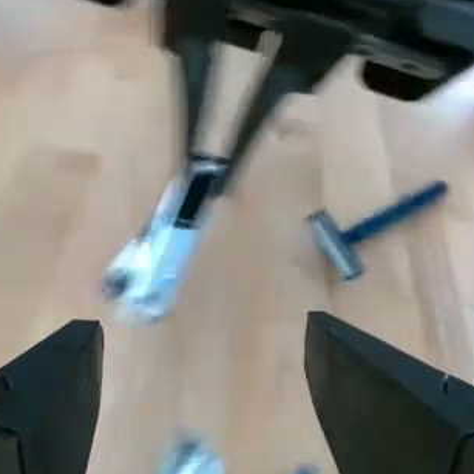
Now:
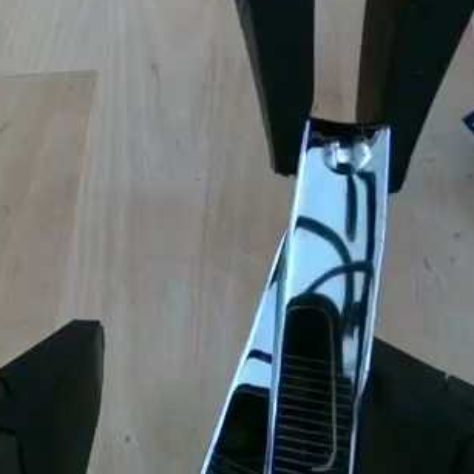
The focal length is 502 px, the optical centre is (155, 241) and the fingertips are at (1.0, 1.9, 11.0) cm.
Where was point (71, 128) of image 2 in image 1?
[75, 189]
